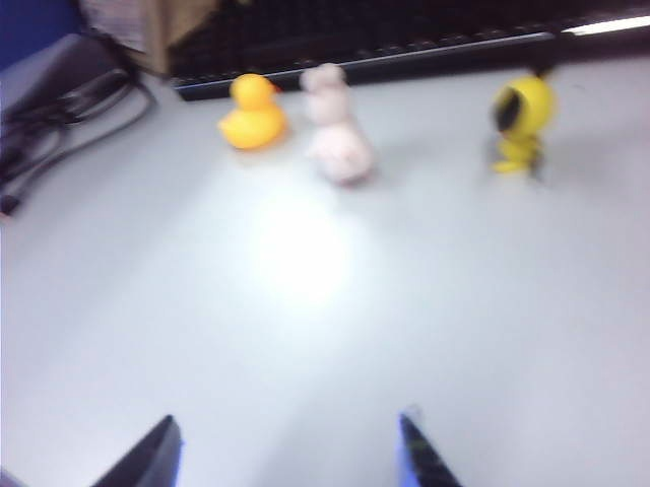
What's the along-axis gap between the gripper tips and the yellow duck at (258, 121) (cm)? Just the number.
27.1
Does the yellow duck at (258, 121) lie on the left-hand or right-hand side of the gripper?
left
